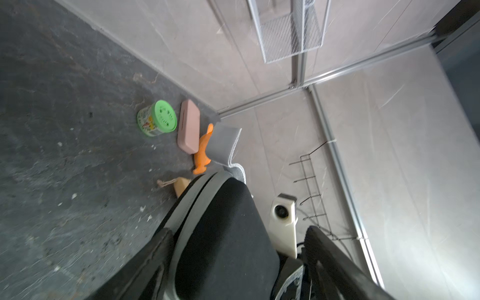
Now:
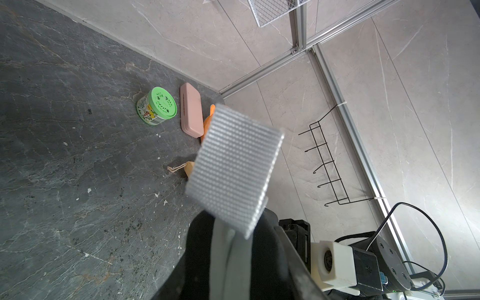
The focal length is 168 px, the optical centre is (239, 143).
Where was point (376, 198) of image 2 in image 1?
[358, 238]
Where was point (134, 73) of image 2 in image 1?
[140, 84]
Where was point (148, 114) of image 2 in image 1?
[148, 125]
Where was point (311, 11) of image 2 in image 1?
[311, 55]
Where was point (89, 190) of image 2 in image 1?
[74, 195]
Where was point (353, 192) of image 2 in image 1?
[337, 229]
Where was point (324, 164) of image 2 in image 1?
[311, 197]
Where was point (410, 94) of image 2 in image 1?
[392, 142]
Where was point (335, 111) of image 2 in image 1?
[325, 147]
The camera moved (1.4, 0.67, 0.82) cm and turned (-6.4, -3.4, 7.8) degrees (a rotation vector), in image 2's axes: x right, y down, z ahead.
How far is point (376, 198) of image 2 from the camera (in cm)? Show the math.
In image 1: (358, 238)
Lens distortion: small, but non-square pixels can throw off triangulation
Depth ≈ 64.6 cm
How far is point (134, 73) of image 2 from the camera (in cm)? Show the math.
In image 1: (140, 84)
Lens distortion: small
With the camera's turn undone = (140, 84) rotated by (6.4, 3.4, -7.8) degrees = (141, 78)
Disparity in x = 141 − 134 = 7 px, too small to triangulate
Depth ≈ 39.1 cm
